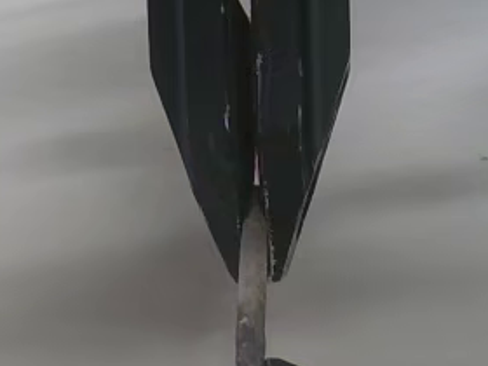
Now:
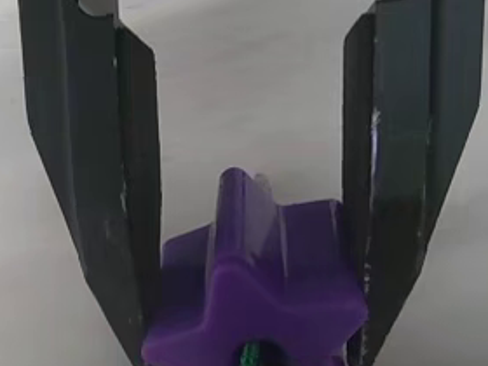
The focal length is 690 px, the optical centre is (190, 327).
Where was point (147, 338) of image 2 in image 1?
moved
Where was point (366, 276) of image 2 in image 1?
moved
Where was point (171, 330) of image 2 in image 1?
moved
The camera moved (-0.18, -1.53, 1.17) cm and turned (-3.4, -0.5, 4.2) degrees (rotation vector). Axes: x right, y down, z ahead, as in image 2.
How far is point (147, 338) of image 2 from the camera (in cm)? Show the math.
Same point in image 1: it moved, so can't triangulate
Depth by eye ≈ 10.1 cm
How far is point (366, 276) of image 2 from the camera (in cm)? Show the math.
Same point in image 1: it moved, so can't triangulate
Depth by eye ≈ 9.6 cm
